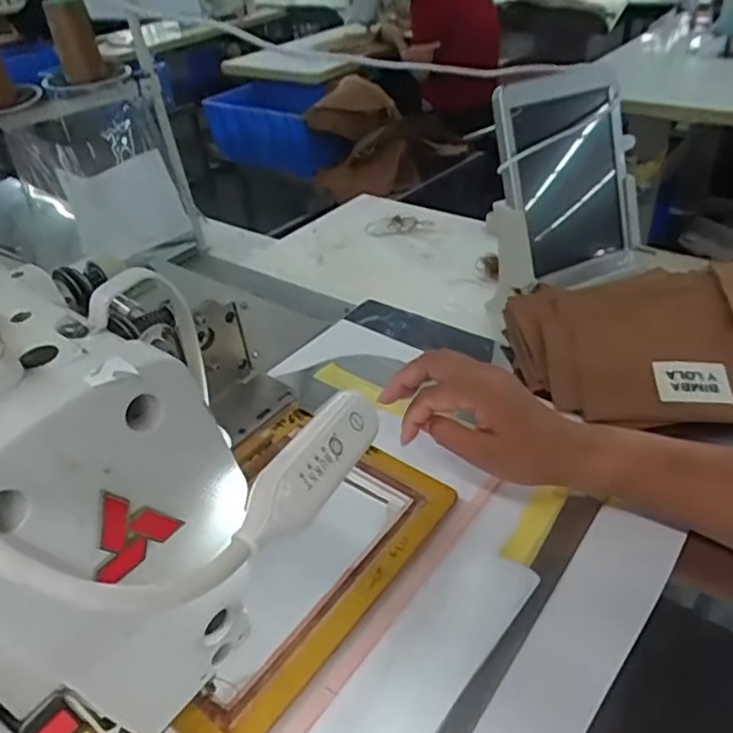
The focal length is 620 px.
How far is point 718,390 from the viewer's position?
505 millimetres

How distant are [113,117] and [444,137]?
4.402 ft

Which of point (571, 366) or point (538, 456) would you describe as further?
point (571, 366)

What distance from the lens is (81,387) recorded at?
19.3 centimetres

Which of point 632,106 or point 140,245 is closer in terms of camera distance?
point 140,245

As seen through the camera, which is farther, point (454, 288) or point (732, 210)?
point (732, 210)

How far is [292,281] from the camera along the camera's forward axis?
2.691ft

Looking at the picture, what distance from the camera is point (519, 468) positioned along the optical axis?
0.42m

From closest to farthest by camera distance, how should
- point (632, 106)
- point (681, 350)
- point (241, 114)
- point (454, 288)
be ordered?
point (681, 350) → point (454, 288) → point (632, 106) → point (241, 114)

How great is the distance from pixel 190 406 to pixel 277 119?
6.491 feet

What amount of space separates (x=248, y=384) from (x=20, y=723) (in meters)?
0.35

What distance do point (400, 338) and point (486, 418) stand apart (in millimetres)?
243

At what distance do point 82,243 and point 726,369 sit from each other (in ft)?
2.92

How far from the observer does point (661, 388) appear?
512mm

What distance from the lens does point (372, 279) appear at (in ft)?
2.62

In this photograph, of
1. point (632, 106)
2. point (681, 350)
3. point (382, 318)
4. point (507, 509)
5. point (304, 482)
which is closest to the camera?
point (304, 482)

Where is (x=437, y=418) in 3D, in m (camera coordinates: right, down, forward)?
(0.052, 0.037, 0.445)

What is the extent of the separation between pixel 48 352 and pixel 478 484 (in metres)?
0.34

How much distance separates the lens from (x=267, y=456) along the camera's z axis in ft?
1.63

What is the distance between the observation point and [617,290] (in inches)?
23.75

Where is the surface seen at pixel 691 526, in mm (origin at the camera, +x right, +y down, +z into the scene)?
(219, 108, 410)

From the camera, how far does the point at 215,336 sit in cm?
51.6

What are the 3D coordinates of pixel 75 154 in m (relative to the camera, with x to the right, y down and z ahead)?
(-0.462, -0.337, 0.987)
